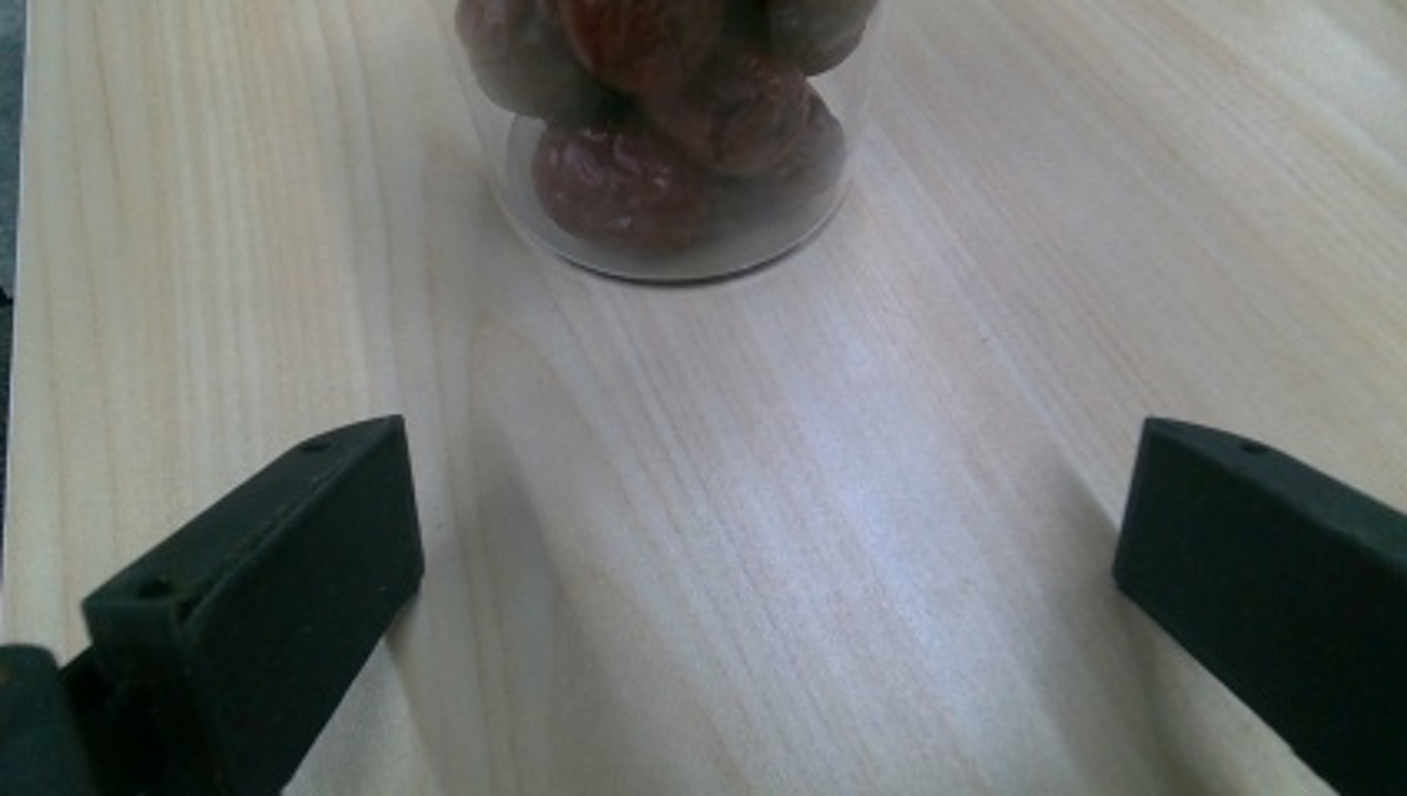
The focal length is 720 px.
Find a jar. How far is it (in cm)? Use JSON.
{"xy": [665, 111], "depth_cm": 9.3}
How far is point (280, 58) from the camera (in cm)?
14.2
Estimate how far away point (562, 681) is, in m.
0.090
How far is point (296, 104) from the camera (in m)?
0.136
